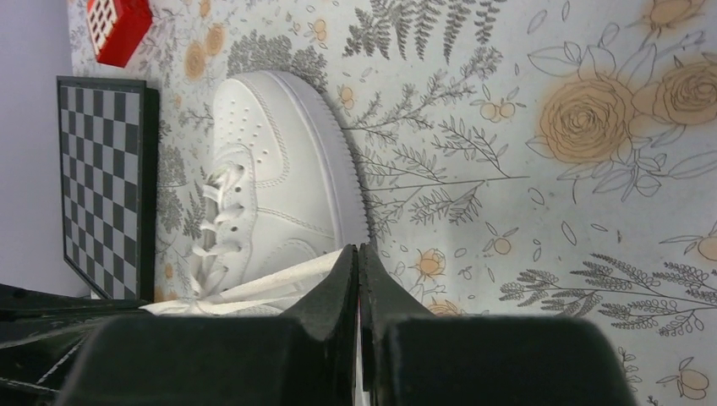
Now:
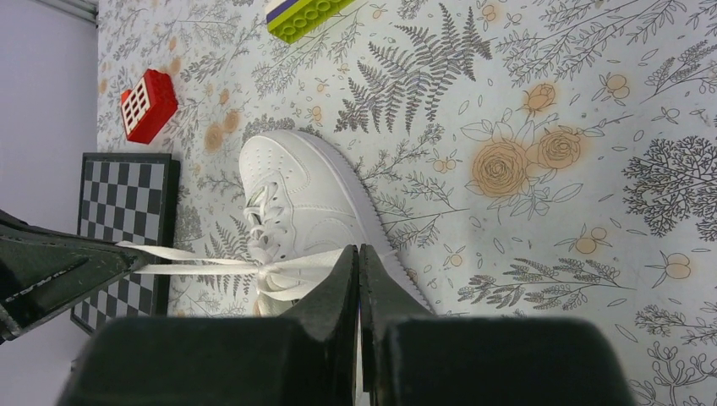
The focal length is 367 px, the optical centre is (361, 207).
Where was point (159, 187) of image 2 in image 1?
[135, 122]
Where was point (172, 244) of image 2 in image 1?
[154, 189]
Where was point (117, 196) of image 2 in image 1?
[93, 130]
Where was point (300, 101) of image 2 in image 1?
[299, 12]
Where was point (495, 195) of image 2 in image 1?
[572, 160]
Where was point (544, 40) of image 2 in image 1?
out of view
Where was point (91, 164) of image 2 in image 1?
[66, 90]
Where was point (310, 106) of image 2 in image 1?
[312, 20]
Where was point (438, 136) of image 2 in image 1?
[492, 67]
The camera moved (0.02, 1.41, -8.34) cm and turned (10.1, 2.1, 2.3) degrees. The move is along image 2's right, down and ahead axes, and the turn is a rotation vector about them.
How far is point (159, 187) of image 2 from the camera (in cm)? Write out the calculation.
In image 1: (135, 122)
Lens distortion: small
With the camera's turn undone = (135, 122) rotated by (-10.1, -2.1, -2.3) degrees = (120, 196)
Shift in x = 120 - 159 = -39 px
Pixels from centre = 120 - 361 = -241 px
Depth = (focal length · move right - pixels from centre · move ahead) / shift = (367 · 0.02 - (-241) · (-8.34)) / (-39) = (7.34 - 2009.94) / (-39) = -2002.6 / (-39) = 51.3 cm
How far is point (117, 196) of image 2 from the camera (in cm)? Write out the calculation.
In image 1: (93, 130)
Lens distortion: small
With the camera's turn undone = (93, 130) rotated by (-10.1, -2.1, -2.3) degrees = (76, 206)
Shift in x = 76 - 117 = -41 px
Pixels from centre = 76 - 361 = -285 px
Depth = (focal length · move right - pixels from centre · move ahead) / shift = (367 · 0.02 - (-285) · (-8.34)) / (-41) = (7.34 - 2376.9) / (-41) = -2369.56 / (-41) = 57.8 cm
